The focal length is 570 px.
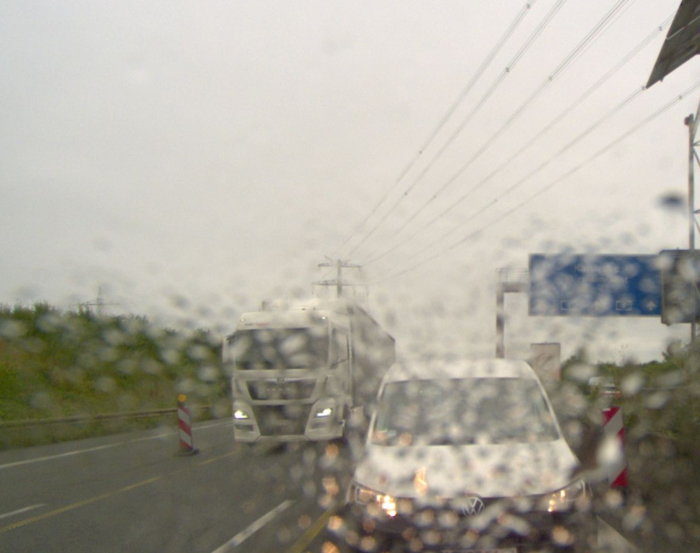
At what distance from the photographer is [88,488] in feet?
34.1

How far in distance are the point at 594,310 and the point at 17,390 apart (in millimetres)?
32393

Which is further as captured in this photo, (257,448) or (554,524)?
(257,448)

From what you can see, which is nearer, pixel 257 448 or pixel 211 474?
pixel 211 474

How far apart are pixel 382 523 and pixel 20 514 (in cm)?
713

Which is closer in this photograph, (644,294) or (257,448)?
(257,448)

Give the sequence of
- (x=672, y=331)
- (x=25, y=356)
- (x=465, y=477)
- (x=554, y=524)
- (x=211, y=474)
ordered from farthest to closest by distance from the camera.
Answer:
(x=25, y=356), (x=211, y=474), (x=672, y=331), (x=465, y=477), (x=554, y=524)

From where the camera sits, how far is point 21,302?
121 feet

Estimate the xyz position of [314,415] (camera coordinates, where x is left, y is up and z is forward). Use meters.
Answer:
(0.72, -3.18, 12.96)

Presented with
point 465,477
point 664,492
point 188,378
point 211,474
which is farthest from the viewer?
point 188,378

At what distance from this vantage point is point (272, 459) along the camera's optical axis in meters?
13.2

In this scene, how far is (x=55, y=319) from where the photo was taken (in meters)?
39.6

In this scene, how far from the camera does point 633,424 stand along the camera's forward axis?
27.0ft

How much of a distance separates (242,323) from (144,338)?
3502 cm

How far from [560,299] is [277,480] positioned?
31488 mm

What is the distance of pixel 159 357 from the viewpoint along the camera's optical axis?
150 ft

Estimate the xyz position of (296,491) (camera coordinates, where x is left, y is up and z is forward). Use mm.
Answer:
(824, -3466, 9003)

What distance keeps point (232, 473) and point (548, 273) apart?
31.2 meters

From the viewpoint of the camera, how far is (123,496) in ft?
30.8

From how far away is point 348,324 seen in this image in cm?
1563

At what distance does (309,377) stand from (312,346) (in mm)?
2337

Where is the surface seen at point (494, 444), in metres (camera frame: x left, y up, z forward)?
(-1.44, -1.61, 5.19)

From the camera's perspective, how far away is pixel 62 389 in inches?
1179
